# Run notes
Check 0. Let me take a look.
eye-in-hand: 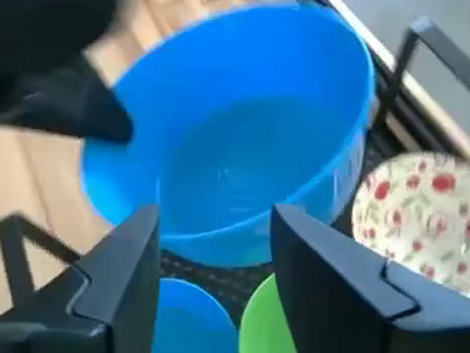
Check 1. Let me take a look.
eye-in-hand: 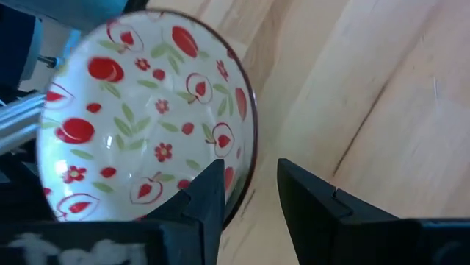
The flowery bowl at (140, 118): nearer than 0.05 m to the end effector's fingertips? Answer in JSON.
{"estimate": false}
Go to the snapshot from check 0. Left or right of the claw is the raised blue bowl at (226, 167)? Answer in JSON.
{"estimate": "right"}
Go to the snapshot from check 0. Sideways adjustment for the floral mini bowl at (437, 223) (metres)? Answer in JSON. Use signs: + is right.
{"right_m": 0.201}
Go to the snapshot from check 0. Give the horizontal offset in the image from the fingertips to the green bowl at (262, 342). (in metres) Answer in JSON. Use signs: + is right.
{"right_m": 0.052}
